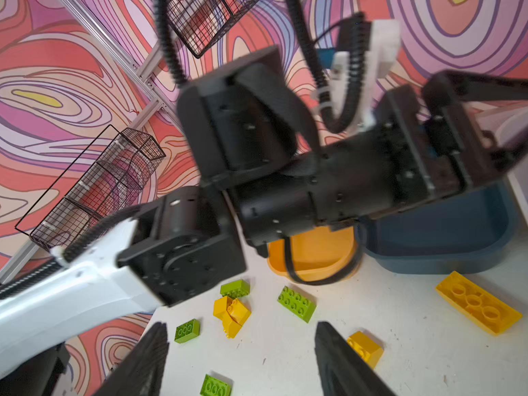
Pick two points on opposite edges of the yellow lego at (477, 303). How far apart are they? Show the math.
Actual span ≈ 3.5 cm
Edge pixels: (468, 317), (486, 291)
Span in pixels = sqrt((486 - 468)^2 + (317 - 291)^2) = 32 px
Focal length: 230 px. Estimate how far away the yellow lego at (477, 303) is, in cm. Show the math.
Distance = focal length * actual span / span in pixels = 230 * 3.5 / 32 = 25.2 cm
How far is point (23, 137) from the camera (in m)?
0.59
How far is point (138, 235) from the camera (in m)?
0.17
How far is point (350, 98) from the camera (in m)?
0.14
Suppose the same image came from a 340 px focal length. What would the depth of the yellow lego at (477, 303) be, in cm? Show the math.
Distance = focal length * actual span / span in pixels = 340 * 3.5 / 32 = 37.2 cm
